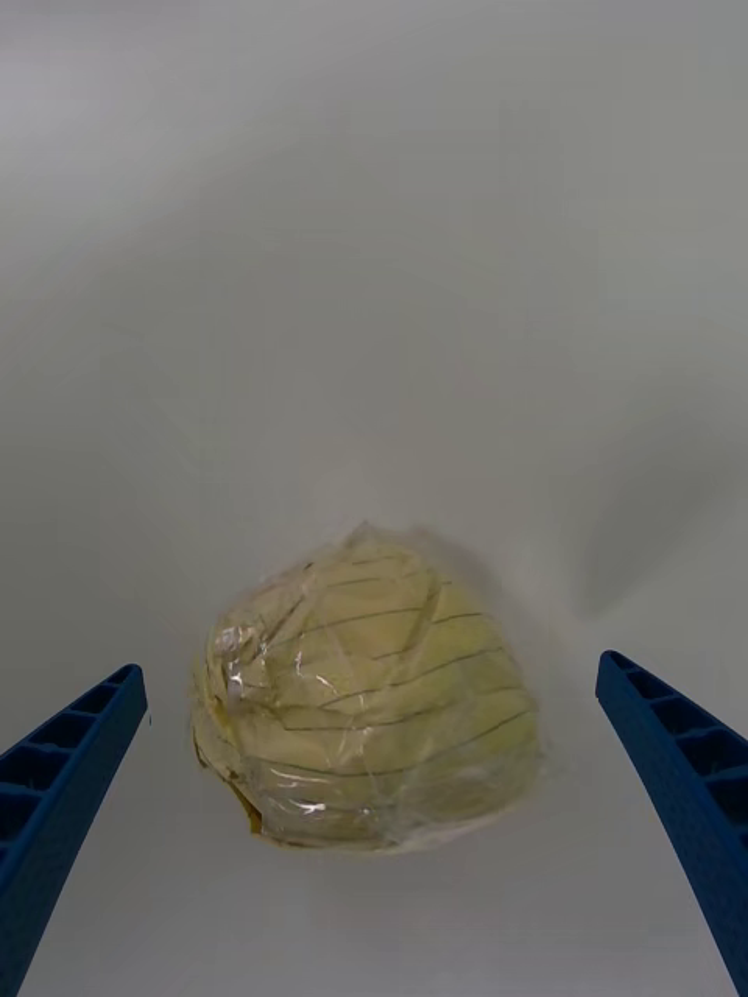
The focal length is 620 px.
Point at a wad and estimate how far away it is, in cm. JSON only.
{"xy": [366, 700], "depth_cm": 10.2}
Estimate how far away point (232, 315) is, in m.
0.174
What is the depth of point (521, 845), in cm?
15.2
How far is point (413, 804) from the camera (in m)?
0.102
